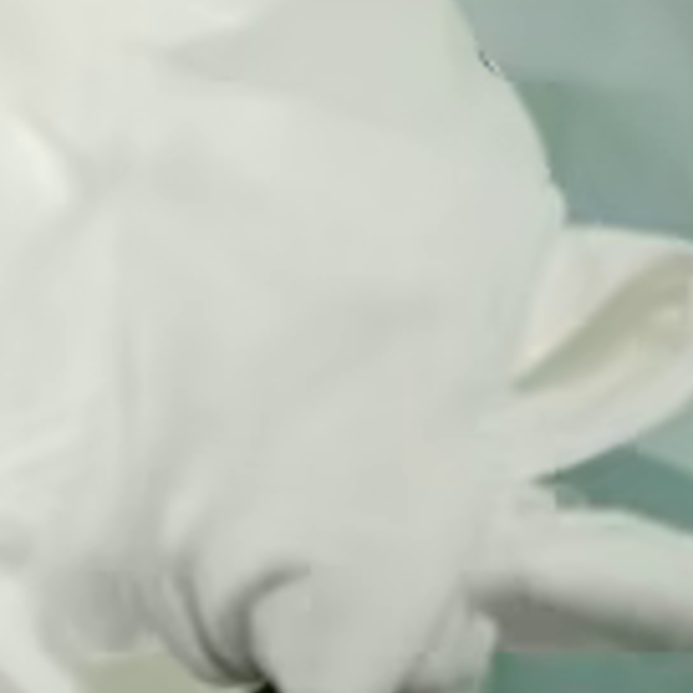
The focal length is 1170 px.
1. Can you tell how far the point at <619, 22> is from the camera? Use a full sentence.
The distance between the lens and the point at <619, 22> is 31.2 cm.
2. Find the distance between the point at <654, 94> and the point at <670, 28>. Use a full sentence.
The straight-line distance between the point at <654, 94> and the point at <670, 28> is 1.7 cm.
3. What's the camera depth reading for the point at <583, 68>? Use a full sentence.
The depth of the point at <583, 68> is 31.3 cm.
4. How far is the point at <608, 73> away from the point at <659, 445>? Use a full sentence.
The direct distance between the point at <608, 73> and the point at <659, 445> works out to 9.7 cm.
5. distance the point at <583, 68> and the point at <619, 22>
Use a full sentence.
The distance separating the point at <583, 68> and the point at <619, 22> is roughly 1.4 cm.
